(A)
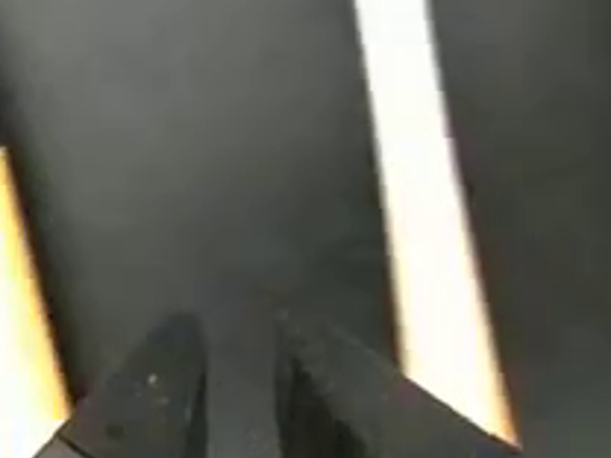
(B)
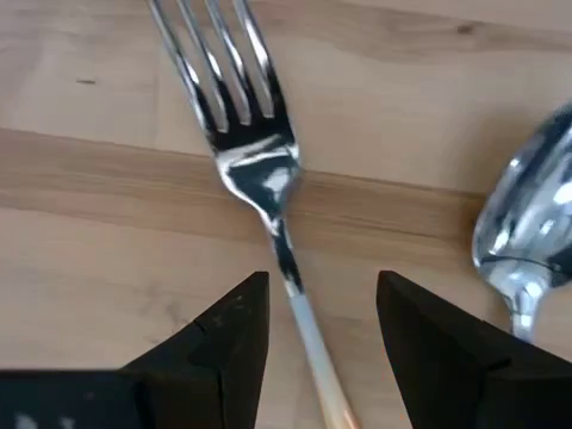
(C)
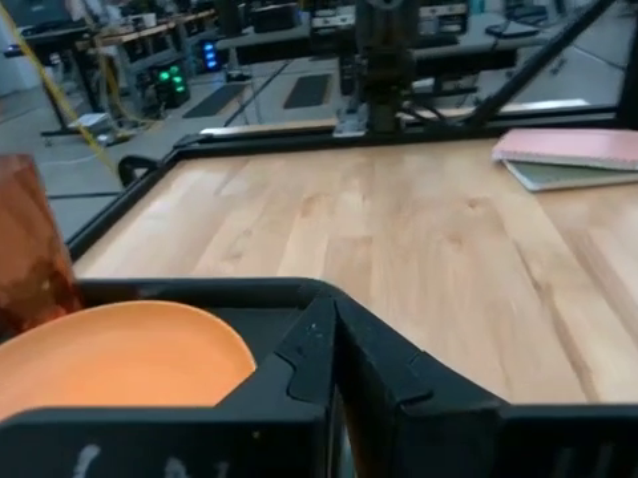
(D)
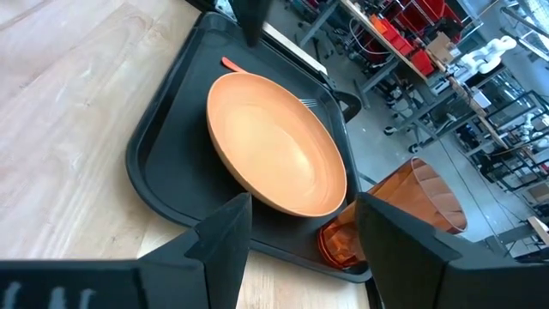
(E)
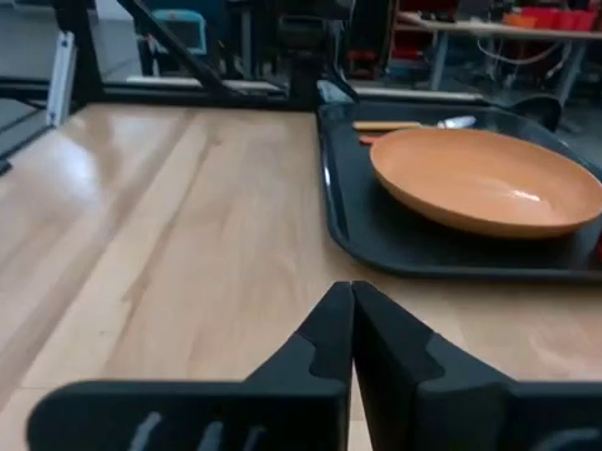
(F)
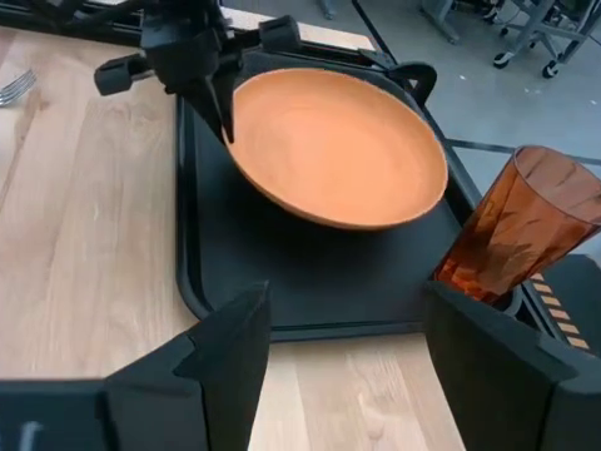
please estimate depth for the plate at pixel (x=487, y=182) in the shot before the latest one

0.477 m

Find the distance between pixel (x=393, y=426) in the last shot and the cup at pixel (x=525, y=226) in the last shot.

0.184 m

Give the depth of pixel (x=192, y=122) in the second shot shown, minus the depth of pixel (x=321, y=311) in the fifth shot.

0.042 m

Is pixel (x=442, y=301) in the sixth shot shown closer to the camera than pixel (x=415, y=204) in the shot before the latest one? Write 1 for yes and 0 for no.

1

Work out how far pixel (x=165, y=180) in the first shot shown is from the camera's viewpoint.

0.124 m

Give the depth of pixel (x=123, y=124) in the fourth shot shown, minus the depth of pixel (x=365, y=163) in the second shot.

0.156 m

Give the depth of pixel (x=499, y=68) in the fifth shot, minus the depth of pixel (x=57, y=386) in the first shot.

3.515 m

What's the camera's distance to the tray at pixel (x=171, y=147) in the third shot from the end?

0.303 m

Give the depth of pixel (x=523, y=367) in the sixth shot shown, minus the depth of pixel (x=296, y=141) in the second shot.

-0.060 m

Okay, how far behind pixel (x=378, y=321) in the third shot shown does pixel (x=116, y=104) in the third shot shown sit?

4.980 m

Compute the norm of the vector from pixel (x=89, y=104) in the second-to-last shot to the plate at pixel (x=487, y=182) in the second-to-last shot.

0.600 m

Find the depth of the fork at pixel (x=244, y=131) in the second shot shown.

0.123 m

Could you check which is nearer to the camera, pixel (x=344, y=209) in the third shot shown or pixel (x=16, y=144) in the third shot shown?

pixel (x=344, y=209) in the third shot shown

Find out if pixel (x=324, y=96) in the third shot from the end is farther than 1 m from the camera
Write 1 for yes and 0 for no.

0

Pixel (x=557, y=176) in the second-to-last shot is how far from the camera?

0.457 m

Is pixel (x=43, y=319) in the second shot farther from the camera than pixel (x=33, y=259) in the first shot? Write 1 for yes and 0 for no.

1

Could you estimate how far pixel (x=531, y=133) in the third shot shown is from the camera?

0.673 m

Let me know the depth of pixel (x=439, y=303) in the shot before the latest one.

0.302 m

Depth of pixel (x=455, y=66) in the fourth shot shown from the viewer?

3.135 m

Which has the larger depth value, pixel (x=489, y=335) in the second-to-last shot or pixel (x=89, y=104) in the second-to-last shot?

pixel (x=89, y=104) in the second-to-last shot

